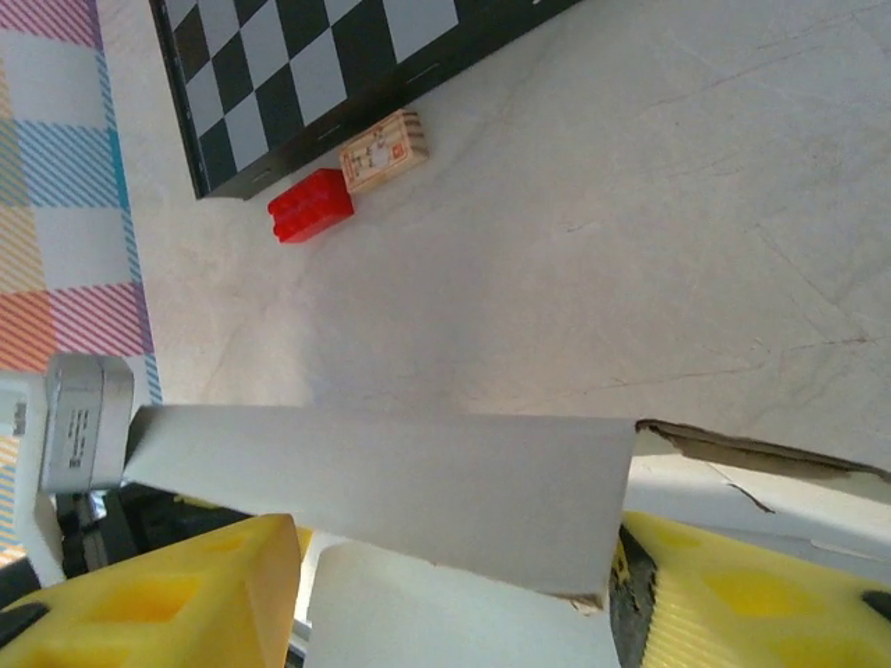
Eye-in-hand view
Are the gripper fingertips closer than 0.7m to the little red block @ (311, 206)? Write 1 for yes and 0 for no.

1

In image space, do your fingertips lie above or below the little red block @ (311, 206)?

Below.

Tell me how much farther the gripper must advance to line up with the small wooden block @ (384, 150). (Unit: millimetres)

269mm.

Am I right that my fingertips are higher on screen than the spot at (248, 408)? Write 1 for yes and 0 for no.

0.

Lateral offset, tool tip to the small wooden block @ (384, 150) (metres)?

Left: 0.035m.

